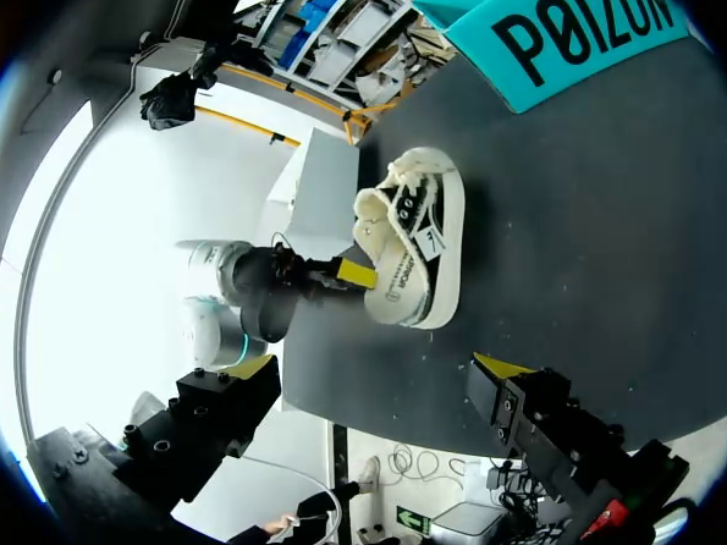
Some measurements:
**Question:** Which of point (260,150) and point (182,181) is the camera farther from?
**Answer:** It would be point (260,150).

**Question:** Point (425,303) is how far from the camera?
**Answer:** 0.27m from the camera.

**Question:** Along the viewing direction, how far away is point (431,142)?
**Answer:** I'd estimate 0.39m.

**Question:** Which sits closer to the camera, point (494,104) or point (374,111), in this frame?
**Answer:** Should be point (494,104).

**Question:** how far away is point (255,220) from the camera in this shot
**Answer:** I'd say 1.60m.

